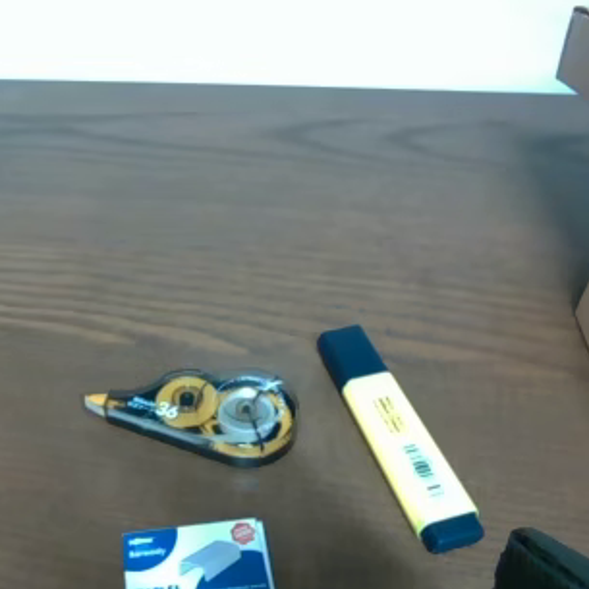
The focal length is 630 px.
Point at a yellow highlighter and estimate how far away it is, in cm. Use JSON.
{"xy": [431, 493], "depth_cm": 24.3}
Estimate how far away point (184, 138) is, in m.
0.501
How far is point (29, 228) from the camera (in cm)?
41.5
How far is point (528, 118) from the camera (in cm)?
51.0
